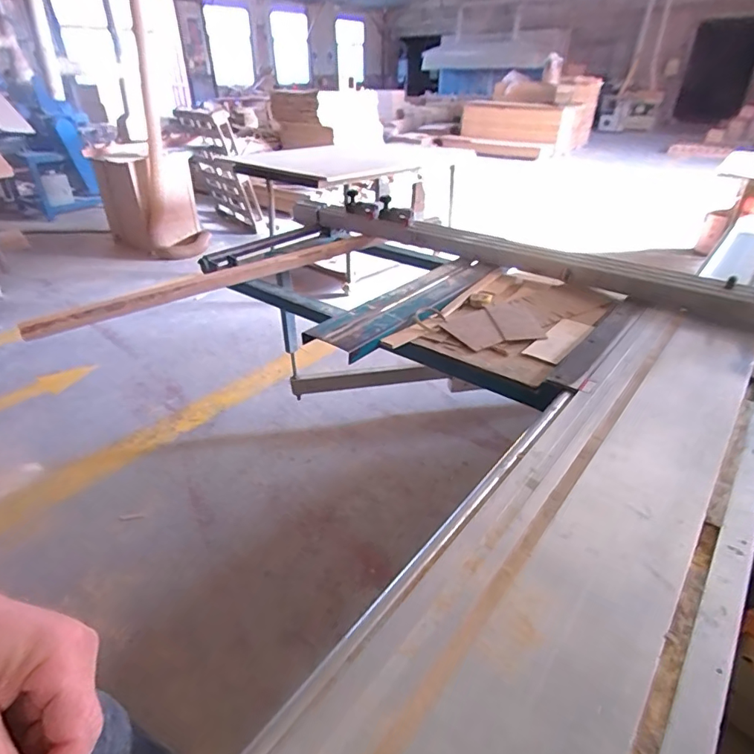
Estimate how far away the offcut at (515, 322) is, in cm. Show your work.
Edge pixels: (485, 308), (544, 336)
True size ≈ 15.9 cm
Apparent size = √((544 − 485)² + (336 − 308)²) = 65 px
Focal length ≈ 480 px
Distance from the camera = focal length × true size / apparent size = 480 × 15.9 / 65 = 117.4 cm
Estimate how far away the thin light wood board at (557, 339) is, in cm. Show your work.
Edge pixels: (522, 355), (593, 328)
True size ≈ 17.6 cm
Apparent size = √((593 − 522)² + (355 − 328)²) = 76 px
Distance from the camera = focal length × true size / apparent size = 480 × 17.6 / 76 = 111.2 cm
